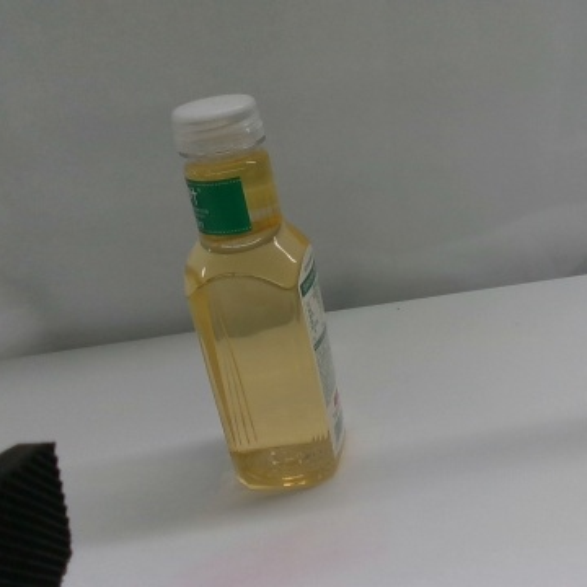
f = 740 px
| the yellow bottle at [260, 367] left-right offset | Left by 4.7 cm |
